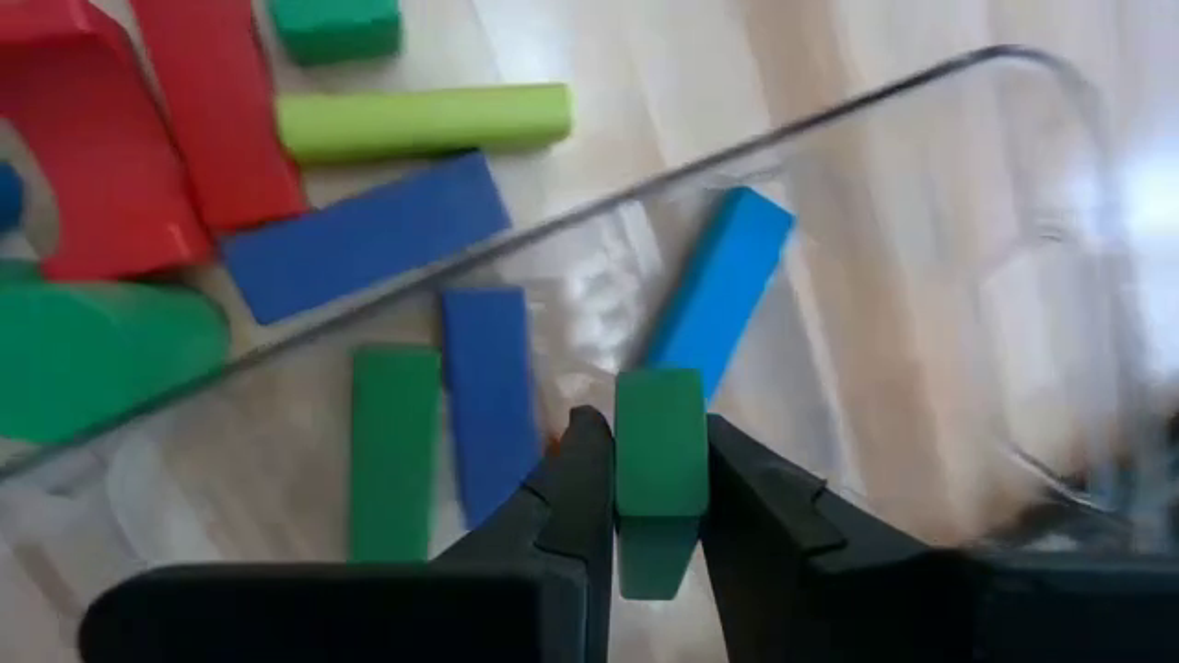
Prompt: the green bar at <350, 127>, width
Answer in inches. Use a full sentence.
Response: From the image, the width of the green bar at <350, 127> is estimated at 0.6 in.

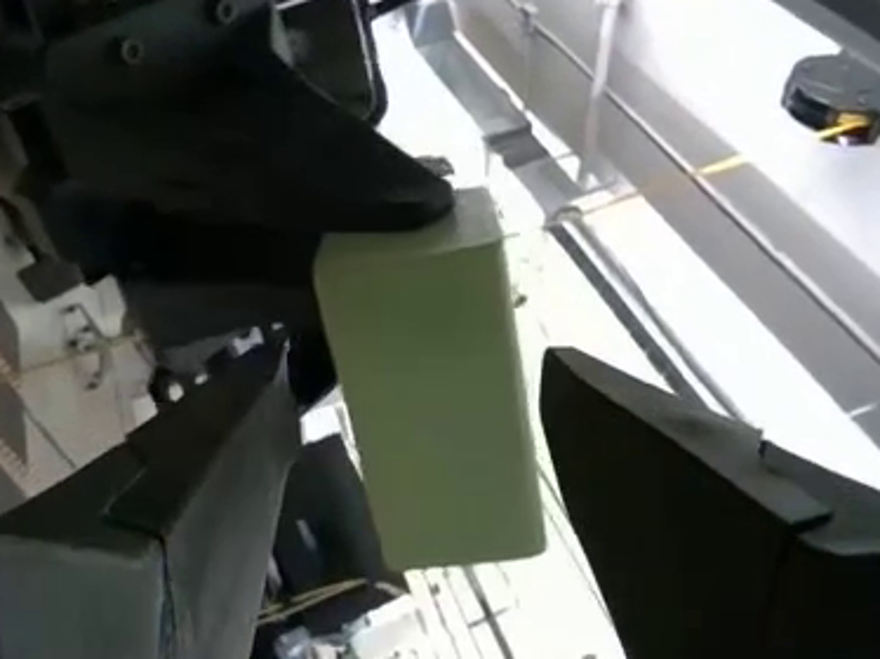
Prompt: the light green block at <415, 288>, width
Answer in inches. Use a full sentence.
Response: From the image, the width of the light green block at <415, 288> is estimated at 1.1 in.

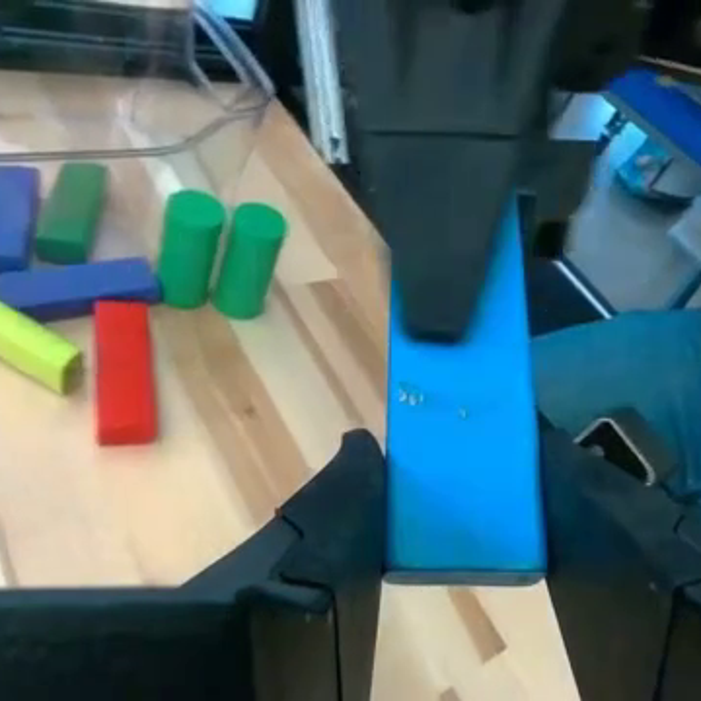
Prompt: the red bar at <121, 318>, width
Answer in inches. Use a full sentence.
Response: From the image, the width of the red bar at <121, 318> is estimated at 1.0 in.

